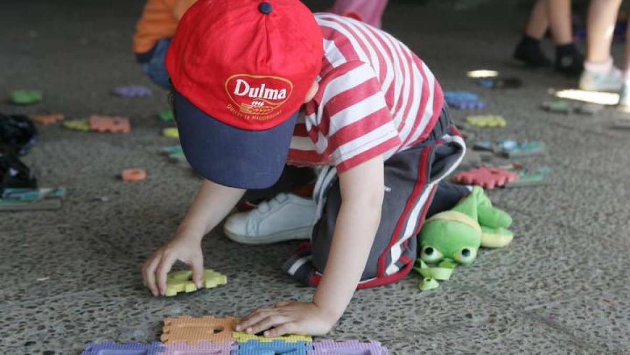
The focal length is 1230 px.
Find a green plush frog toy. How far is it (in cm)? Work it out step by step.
Pixel: (460, 237)
Edge pixels: (418, 271), (497, 209)
Size in the image = sqrt((497 - 418)^2 + (271 - 209)^2) = 100 px
Physical size: about 13.7 cm
Distance = focal length * physical size / size in the image = 1230 * 13.7 / 100 = 168.5 cm
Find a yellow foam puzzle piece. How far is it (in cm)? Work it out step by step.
Pixel: (265, 339)
Edge pixels: (232, 336), (312, 339)
Size in the image = sqrt((312 - 232)^2 + (339 - 336)^2) = 80 px
Physical size: about 9.4 cm
Distance = focal length * physical size / size in the image = 1230 * 9.4 / 80 = 144.5 cm
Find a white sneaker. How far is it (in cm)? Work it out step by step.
Pixel: (273, 221)
Edge pixels: (224, 231), (316, 211)
Size in the image = sqrt((316 - 224)^2 + (231 - 211)^2) = 94 px
Physical size: about 13.4 cm
Distance = focal length * physical size / size in the image = 1230 * 13.4 / 94 = 175.3 cm
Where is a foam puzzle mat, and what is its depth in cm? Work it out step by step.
Pixel: (230, 340)
Edge pixels: (88, 343), (386, 348)
Size in the image = sqrt((386 - 88)^2 + (348 - 343)^2) = 298 px
Physical size: about 34.3 cm
Distance = focal length * physical size / size in the image = 1230 * 34.3 / 298 = 141.6 cm
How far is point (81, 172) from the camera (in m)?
2.054
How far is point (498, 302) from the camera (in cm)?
155.9
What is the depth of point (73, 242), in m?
1.720
